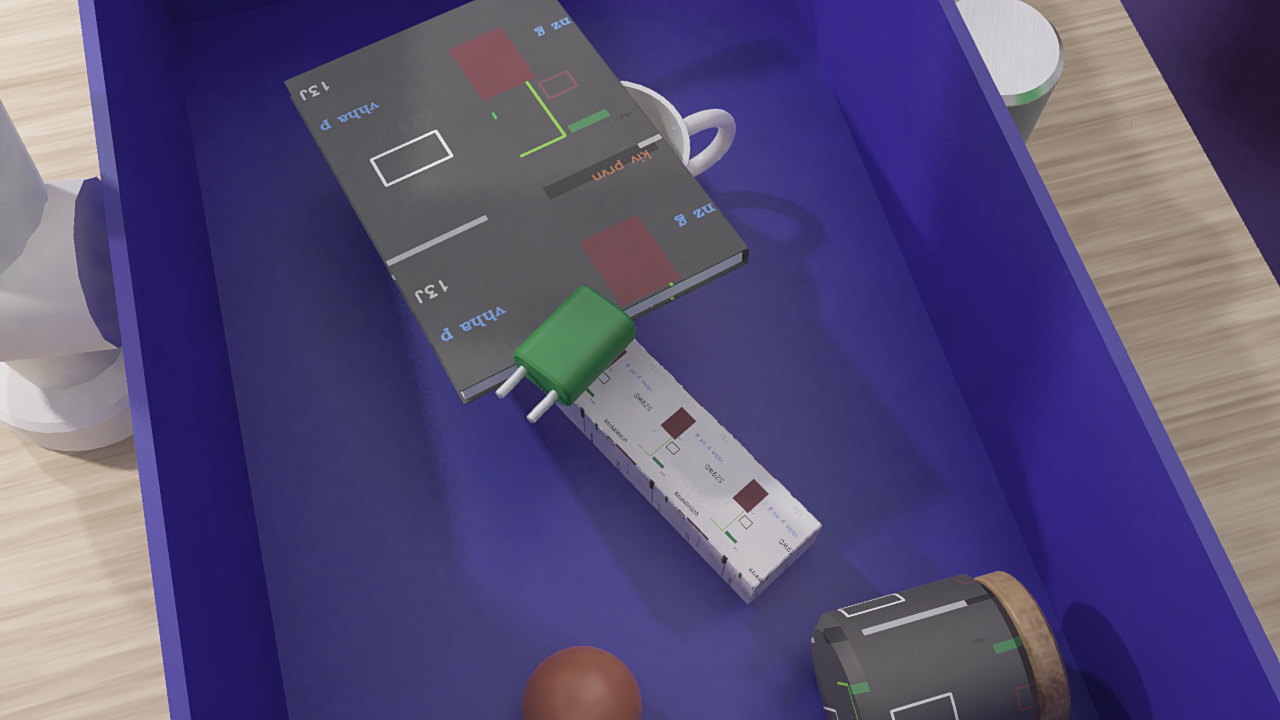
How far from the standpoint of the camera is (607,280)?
60.1 centimetres

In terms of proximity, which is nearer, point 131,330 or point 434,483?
point 131,330

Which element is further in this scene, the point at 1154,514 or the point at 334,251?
the point at 334,251

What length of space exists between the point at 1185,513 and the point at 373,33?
554mm

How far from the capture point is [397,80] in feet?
2.221

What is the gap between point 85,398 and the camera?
0.653 m

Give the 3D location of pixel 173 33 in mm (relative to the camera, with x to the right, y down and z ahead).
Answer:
(-292, -205, 787)

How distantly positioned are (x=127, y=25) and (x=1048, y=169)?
0.529 meters

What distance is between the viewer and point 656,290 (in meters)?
0.596

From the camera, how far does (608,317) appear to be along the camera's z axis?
56.6cm

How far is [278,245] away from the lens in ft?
2.392

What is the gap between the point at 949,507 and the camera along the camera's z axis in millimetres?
669

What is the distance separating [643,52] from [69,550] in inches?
17.34

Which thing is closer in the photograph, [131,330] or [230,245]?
[131,330]

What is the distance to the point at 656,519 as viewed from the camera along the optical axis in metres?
0.664

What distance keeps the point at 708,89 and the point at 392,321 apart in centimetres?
24.4

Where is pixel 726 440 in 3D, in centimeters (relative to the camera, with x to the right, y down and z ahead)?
(4.4, 4.1, 64.5)
